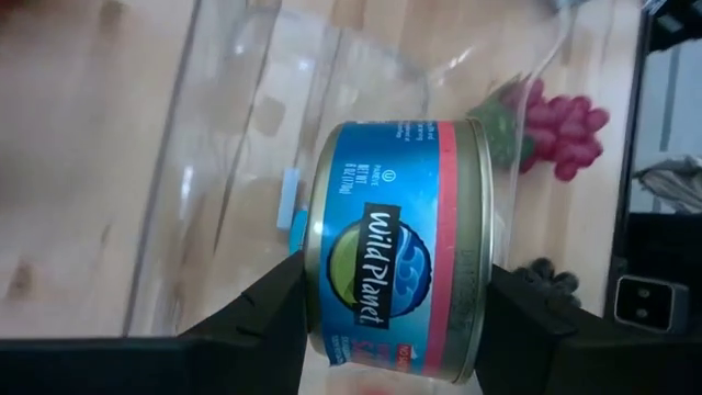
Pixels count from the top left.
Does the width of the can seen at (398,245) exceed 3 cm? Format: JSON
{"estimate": true}
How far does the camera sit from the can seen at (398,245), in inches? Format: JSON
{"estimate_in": 3.2}
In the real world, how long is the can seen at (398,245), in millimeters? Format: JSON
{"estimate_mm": 68}
